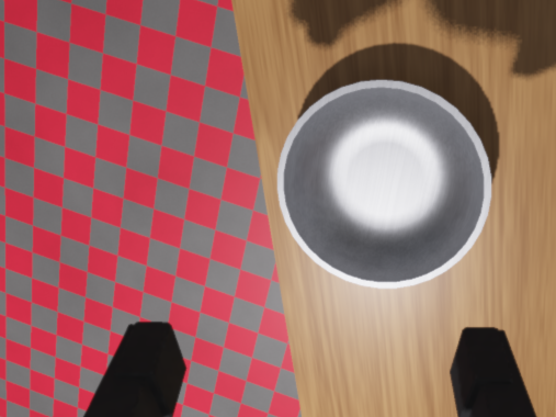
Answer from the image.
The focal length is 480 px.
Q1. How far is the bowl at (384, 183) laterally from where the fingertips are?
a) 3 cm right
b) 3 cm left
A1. a

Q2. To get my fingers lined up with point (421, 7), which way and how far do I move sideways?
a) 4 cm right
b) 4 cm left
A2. a

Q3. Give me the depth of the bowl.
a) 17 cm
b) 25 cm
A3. b

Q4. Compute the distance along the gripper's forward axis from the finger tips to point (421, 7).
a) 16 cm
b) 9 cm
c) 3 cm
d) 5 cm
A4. a

